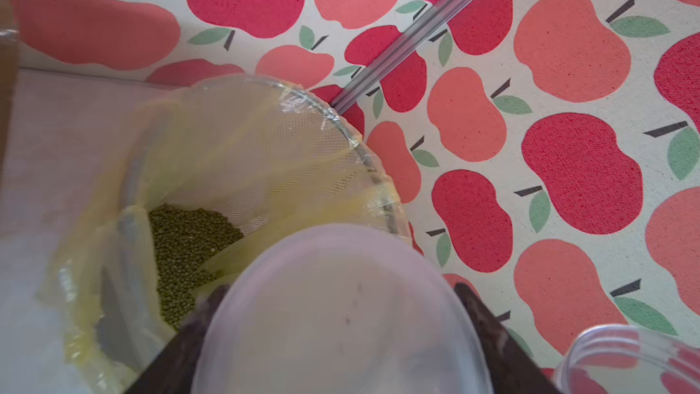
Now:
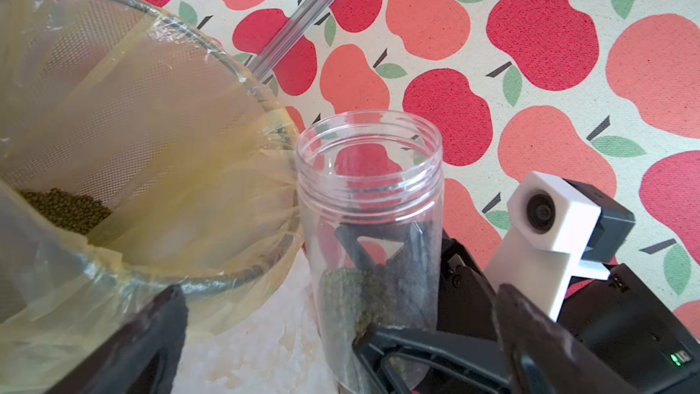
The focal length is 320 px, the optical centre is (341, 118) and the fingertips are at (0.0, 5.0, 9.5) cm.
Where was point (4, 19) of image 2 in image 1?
[172, 130]
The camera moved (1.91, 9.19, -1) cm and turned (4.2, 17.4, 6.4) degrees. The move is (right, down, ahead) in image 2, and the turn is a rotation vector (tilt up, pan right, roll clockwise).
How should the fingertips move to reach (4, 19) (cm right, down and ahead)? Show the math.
Same point in image 1: (172, 130)
Lens distortion: small
Without the rotation = (172, 130) rotated by (-4.2, -17.4, -6.4) degrees = (21, 190)
Parallax in y = 190 - 19 = 171 px
Pixels from centre = 190 - 118 = 72 px
Depth = (focal length * move down - pixels from centre * move ahead) / parallax = (320 * 9.19 - 72 * (-1)) / 171 = (2940.8 - (-72)) / 171 = 3012.8 / 171 = 17.6 cm
Right of the camera ~ -18.6 cm
Down from the camera ~ -5.1 cm
Offset = (right, down, depth) - fingertips = (-18.6, -5.1, 17.6) - (0.0, 5.0, 9.5) = (-18.6, -10.1, 8.1) cm
Would closing now pinch that exact spot? no
